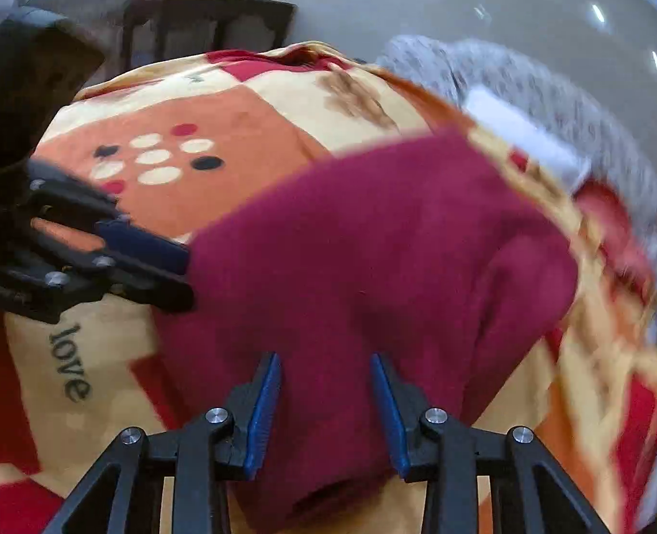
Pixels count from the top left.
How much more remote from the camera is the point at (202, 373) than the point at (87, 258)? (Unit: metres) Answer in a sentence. The point at (202, 373) sits 0.026 metres further back.
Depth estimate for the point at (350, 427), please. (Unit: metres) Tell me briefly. Roughly 0.101 metres.
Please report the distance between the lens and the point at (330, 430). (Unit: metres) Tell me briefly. About 0.100 metres.
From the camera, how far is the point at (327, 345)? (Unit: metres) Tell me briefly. Roughly 0.118 metres from the viewpoint.
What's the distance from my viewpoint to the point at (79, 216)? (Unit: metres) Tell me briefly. Somewhere near 0.113 metres.
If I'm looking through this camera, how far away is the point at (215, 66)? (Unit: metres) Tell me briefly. Somewhere near 0.401 metres.
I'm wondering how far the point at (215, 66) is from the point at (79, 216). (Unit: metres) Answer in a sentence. They're about 0.436 metres apart.
